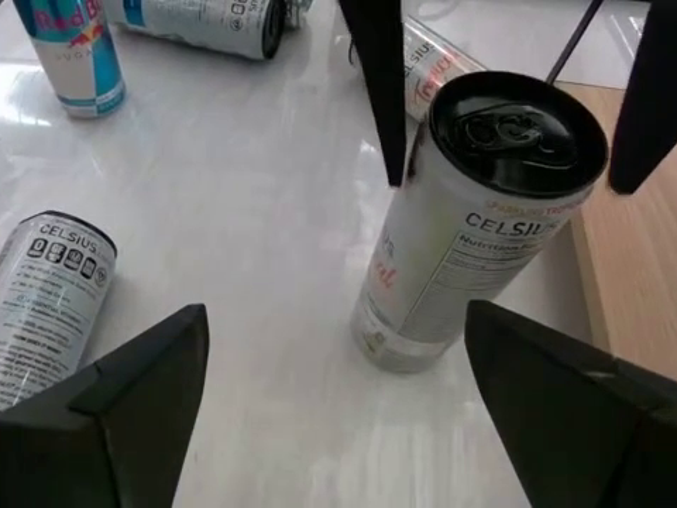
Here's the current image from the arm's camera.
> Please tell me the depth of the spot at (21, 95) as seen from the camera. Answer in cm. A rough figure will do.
It's 34 centimeters away.
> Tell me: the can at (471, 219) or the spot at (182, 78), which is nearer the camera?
It's the can at (471, 219).
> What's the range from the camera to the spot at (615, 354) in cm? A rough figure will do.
That's 23 centimeters.
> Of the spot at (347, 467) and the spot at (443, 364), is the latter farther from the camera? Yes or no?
Yes.
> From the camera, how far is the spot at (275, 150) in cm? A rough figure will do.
About 34 centimeters.
